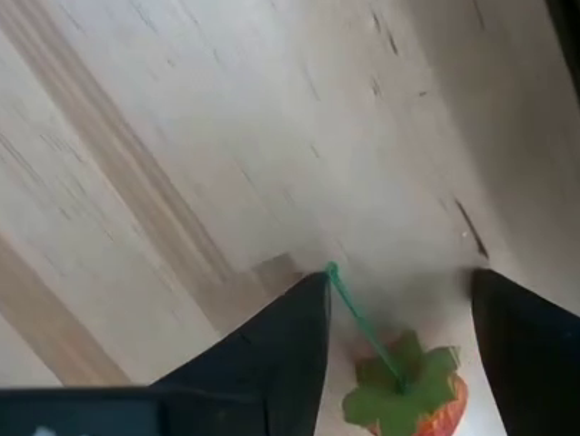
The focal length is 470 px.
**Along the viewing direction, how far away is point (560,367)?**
6.2 cm

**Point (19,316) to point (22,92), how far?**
5.5 cm

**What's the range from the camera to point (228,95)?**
9.8 cm

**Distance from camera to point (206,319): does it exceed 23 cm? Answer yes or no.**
No

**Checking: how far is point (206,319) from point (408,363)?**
5.0 cm

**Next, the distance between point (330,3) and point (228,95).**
2.8 cm

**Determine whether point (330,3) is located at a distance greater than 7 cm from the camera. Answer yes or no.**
Yes

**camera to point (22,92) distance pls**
10.4 cm

